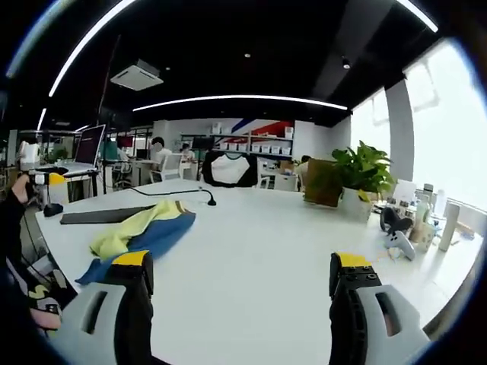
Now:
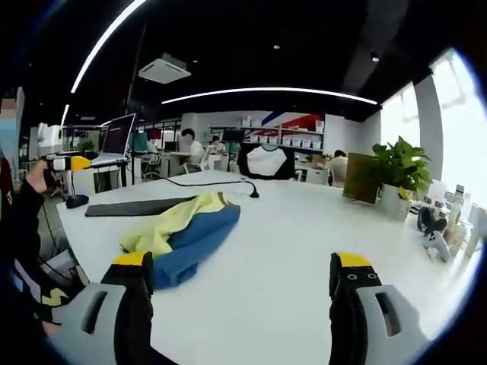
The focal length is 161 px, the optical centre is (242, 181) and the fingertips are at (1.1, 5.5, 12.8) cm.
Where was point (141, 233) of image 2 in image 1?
[105, 237]
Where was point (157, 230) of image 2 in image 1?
[117, 234]
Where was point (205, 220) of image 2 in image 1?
[159, 227]
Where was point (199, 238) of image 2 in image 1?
[151, 243]
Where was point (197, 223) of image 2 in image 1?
[152, 229]
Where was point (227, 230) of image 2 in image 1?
[178, 236]
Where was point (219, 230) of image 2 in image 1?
[169, 235]
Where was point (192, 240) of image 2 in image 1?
[147, 244]
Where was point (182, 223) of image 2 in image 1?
[140, 229]
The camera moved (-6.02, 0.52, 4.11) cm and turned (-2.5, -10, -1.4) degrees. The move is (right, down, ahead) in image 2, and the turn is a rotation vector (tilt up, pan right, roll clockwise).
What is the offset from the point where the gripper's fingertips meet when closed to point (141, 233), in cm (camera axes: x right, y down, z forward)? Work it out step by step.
Same point in image 1: (105, 237)
Lens distortion: too large to triangulate
Depth: about 25.2 cm
Right of the camera: about -19.1 cm
Down from the camera: about 9.8 cm
Offset = (right, down, depth) - fingertips = (-19.1, 9.8, 25.2) - (1.1, 5.5, 12.8) = (-20.2, 4.3, 12.4) cm
Between the fingers? no
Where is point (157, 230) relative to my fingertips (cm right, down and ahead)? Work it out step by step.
Same point in image 1: (117, 234)
Lens distortion: too large to triangulate
Depth: about 22.7 cm
Right of the camera: about -13.8 cm
Down from the camera: about 8.0 cm
Offset = (right, down, depth) - fingertips = (-13.8, 8.0, 22.7) - (1.1, 5.5, 12.8) = (-14.9, 2.5, 9.9) cm
Between the fingers? no
